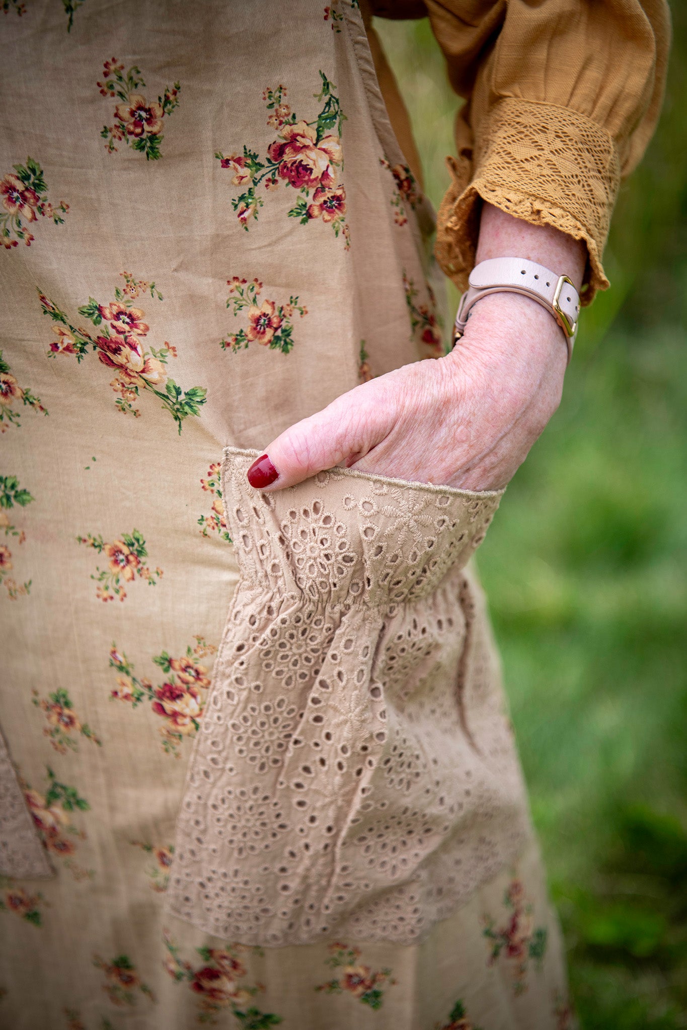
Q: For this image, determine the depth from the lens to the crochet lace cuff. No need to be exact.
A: 47 centimetres.
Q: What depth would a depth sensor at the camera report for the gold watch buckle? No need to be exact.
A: 48 centimetres.
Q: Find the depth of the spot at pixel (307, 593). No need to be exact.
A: 48 centimetres.
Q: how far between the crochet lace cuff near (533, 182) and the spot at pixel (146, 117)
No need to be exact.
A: 19 centimetres.
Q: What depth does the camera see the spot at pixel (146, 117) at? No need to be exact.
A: 46 centimetres.
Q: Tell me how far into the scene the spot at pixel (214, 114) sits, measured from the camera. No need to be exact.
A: 46 centimetres.
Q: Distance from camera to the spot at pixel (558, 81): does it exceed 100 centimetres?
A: No.
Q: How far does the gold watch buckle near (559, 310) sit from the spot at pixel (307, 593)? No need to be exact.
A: 19 centimetres.
